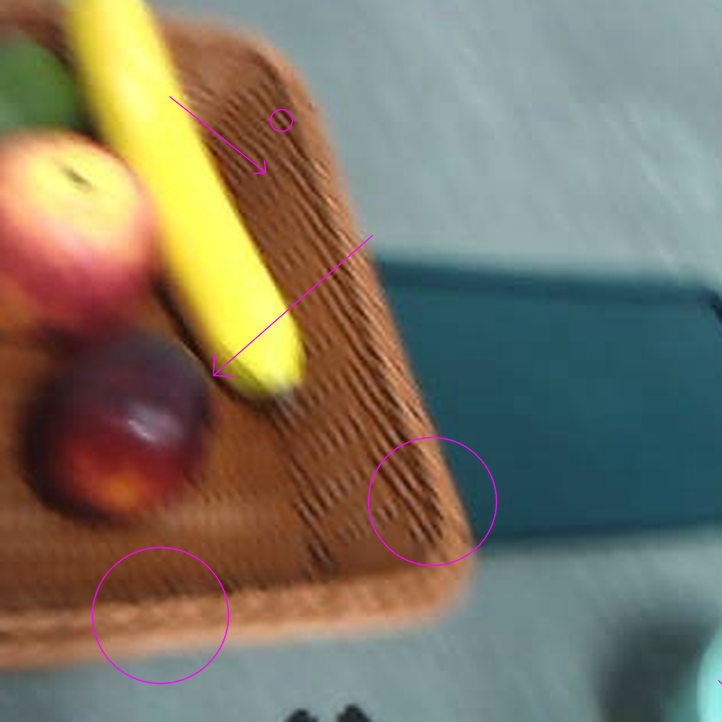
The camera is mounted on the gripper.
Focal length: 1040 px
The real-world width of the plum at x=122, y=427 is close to 0.064 m.
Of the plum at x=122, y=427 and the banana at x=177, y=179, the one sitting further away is the banana.
